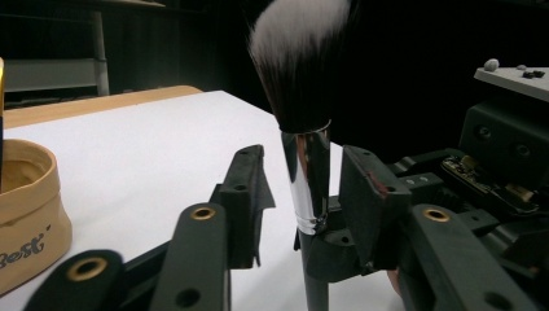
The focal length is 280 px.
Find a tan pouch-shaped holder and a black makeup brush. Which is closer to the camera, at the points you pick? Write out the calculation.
Tan pouch-shaped holder: at (35, 222), depth ≈ 17.5 cm
Black makeup brush: at (299, 29), depth ≈ 7.0 cm
Comparison: 7.0 < 17.5
Closer to the camera: black makeup brush
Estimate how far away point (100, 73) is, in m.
1.529
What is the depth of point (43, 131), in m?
0.343
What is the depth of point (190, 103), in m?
0.511
